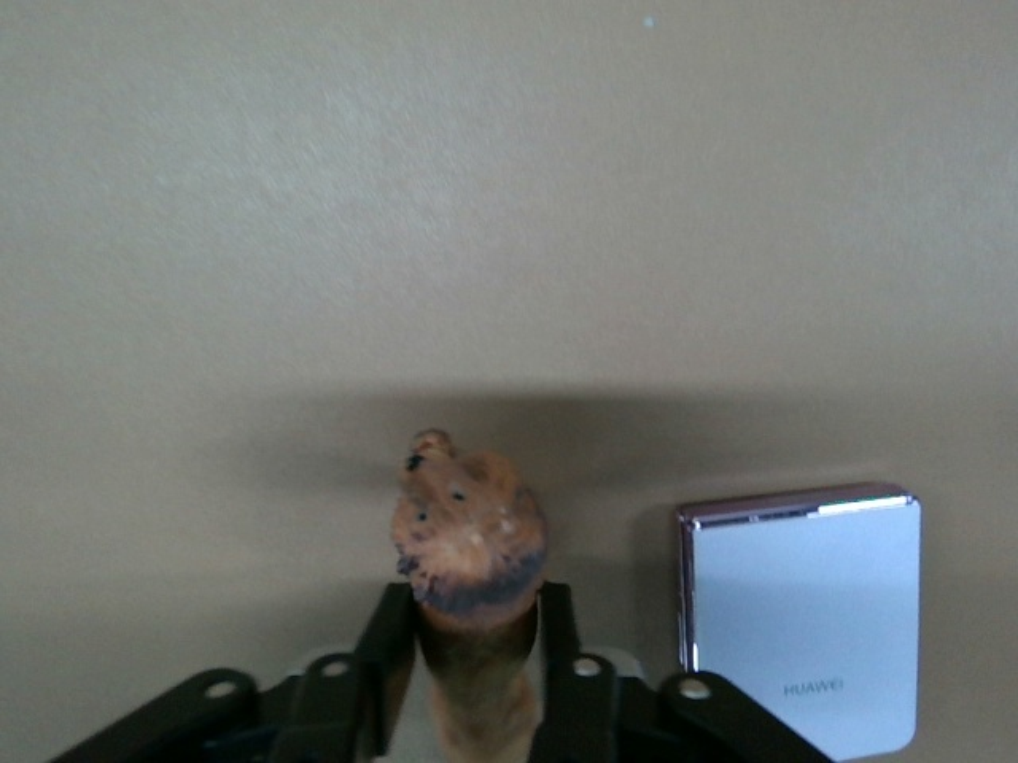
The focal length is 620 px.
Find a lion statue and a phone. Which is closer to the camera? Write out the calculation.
Lion statue: pixel (471, 533), depth ≈ 12.6 cm
Phone: pixel (804, 614), depth ≈ 18.9 cm
Compare the depths: 12.6 < 18.9
Answer: lion statue
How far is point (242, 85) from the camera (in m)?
0.17
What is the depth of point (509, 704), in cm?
15.2
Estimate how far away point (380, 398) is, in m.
0.19
